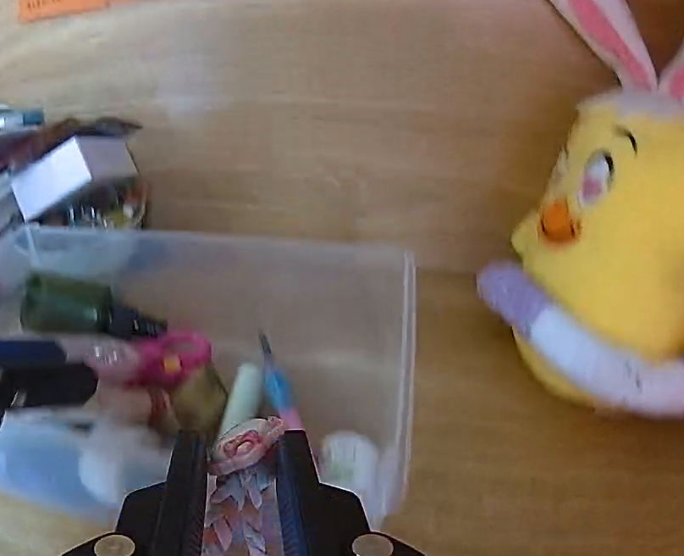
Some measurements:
Tell me how far it is between the spot at <49, 400> and the spot at <52, 282>. (Unit: centimeters) -> 16.4cm
How do the spot at <681, 302> and the spot at <202, 385> compare, which is closer to the camera? -> the spot at <681, 302>
Between the spot at <228, 386> and the spot at <49, 400>, which is further from where the shot was taken? -> the spot at <228, 386>
Q: distance between the spot at <311, 236> and the spot at <228, 386>, in centimeters? -> 15.5cm
How far is the spot at <52, 282> from where the picture was taken, in centimeters? -> 29.4cm
Camera distance of the spot at <311, 236>, in centimeters? -> 41.1cm
distance from camera to the spot at <395, 193>, in centimeters? -> 38.5cm
Find the real distance, not the image one, between the spot at <395, 193> and the spot at <202, 385>. (Unit: centimeters) -> 20.2cm
